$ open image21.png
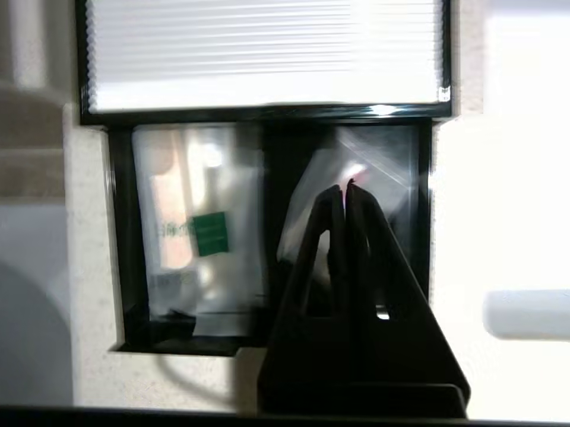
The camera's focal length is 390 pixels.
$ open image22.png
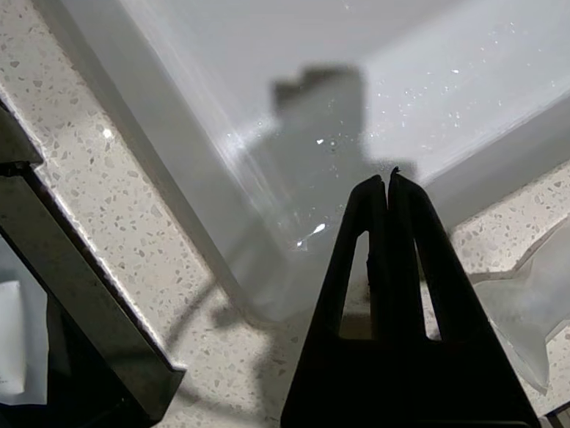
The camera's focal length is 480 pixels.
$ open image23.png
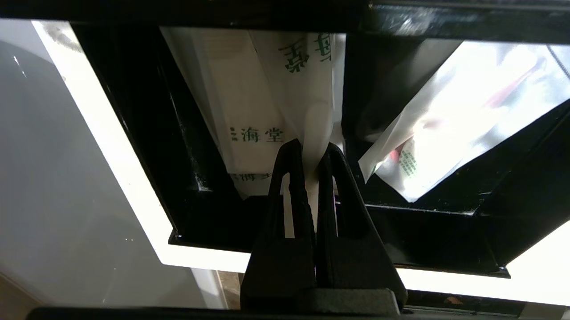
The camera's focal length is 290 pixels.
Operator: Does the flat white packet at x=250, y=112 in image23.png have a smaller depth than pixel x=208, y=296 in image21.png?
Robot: yes
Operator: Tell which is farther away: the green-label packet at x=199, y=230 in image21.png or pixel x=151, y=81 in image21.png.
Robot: the green-label packet at x=199, y=230 in image21.png
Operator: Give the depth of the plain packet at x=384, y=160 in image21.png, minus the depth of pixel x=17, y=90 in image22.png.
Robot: -38 mm
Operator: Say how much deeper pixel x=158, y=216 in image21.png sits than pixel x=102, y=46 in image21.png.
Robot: 58 mm
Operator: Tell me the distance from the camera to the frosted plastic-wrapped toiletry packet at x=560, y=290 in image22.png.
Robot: 234 mm
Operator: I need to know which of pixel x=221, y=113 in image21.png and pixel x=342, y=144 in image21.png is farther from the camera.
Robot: pixel x=342, y=144 in image21.png
